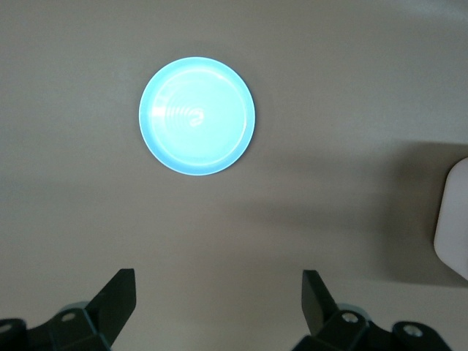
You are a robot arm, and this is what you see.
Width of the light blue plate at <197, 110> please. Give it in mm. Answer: 183
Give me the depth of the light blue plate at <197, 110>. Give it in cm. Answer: 46.1
